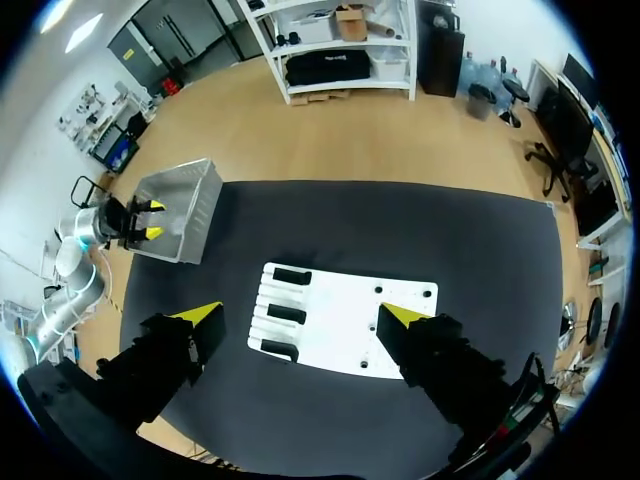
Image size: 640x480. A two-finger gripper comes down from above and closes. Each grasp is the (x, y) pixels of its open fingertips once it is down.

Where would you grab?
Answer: [[292, 290], [297, 266]]

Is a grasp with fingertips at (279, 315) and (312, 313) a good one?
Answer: No

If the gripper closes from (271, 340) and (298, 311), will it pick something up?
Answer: No

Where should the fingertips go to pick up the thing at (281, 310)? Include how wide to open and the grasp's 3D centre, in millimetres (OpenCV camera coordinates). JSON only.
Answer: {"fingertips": [[288, 326], [293, 301]], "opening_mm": 42, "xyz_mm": [-28, 132, 328]}

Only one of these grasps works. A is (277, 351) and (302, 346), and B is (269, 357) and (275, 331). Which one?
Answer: B

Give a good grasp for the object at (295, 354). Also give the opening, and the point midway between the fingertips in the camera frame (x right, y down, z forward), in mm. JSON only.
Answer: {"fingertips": [[280, 359], [286, 335]], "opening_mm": 44, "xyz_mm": [-40, 186, 306]}

